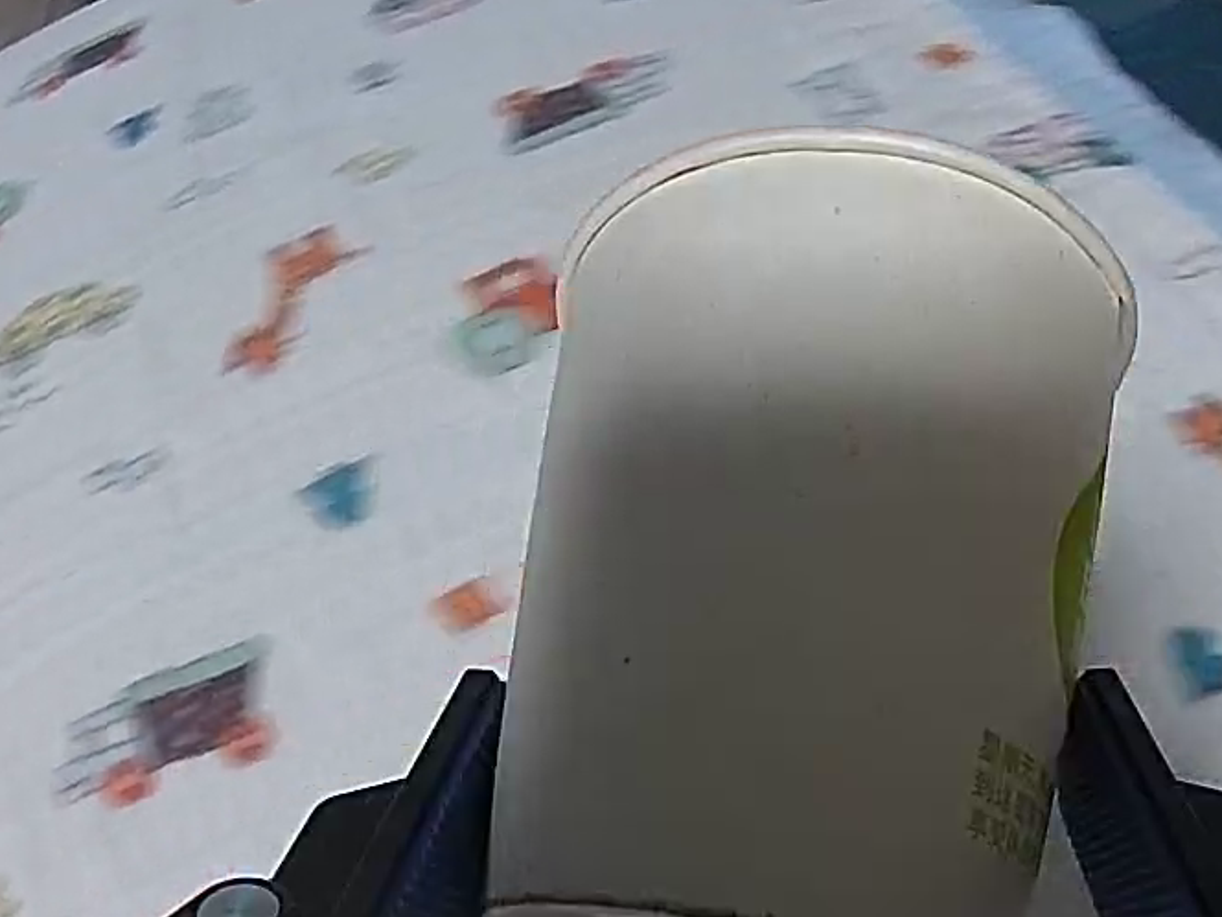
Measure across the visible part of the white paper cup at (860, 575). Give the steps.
Real size: about 5.5 cm
Opposite edges: (532, 530), (1079, 605)
Size in pixels = sqrt((1079 - 532)^2 + (605 - 530)^2) = 552 px
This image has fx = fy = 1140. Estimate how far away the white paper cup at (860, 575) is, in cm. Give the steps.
Distance = focal length * real size / size in pixels = 1140 * 5.5 / 552 = 11.4 cm
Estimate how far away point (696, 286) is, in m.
0.117
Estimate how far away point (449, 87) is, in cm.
34.1
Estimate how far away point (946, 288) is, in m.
0.114
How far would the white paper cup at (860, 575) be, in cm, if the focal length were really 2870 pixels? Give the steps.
Distance = focal length * real size / size in pixels = 2870 * 5.5 / 552 = 28.6 cm
